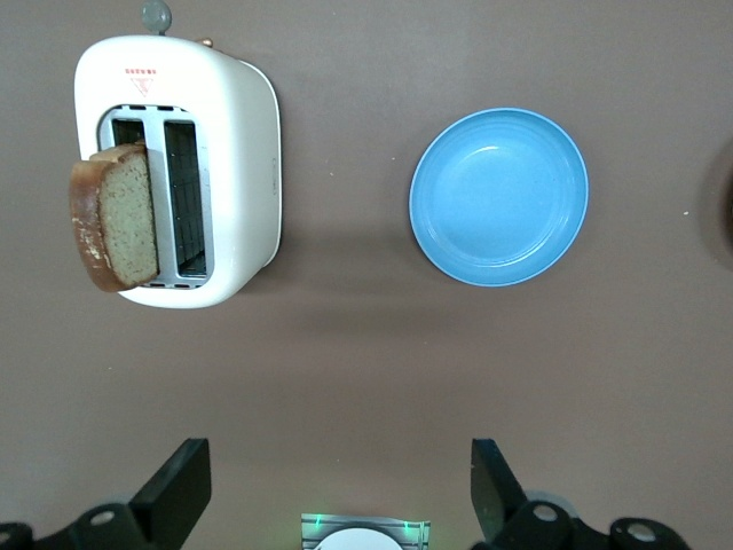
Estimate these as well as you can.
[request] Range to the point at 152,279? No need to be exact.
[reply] It's 38 centimeters away.
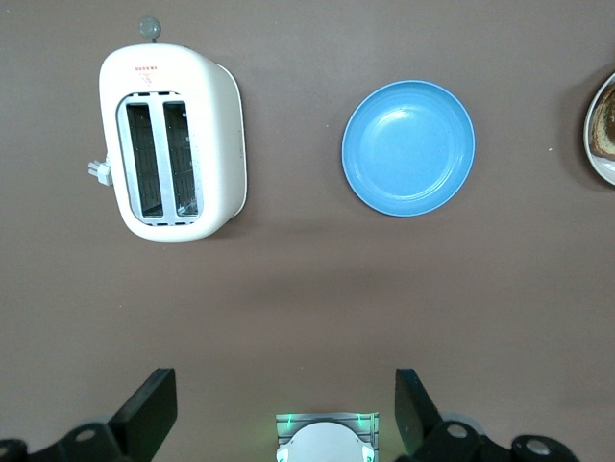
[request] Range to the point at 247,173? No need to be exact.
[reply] It's 58 centimeters away.
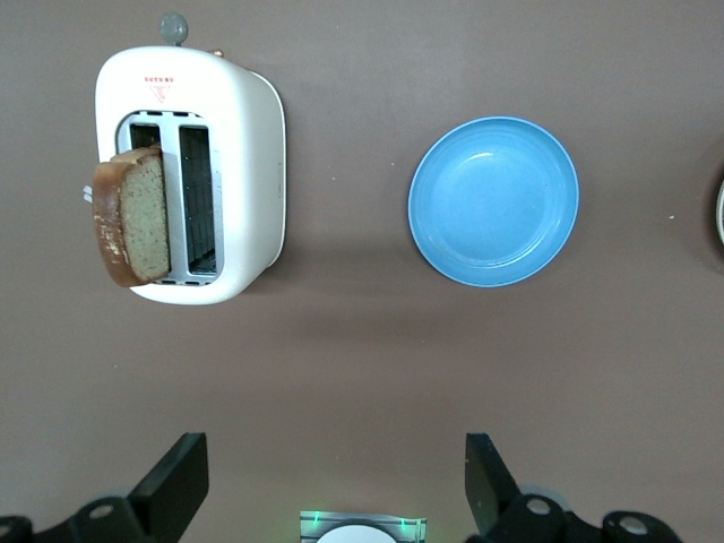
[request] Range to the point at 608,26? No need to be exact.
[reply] It's 48 centimeters away.
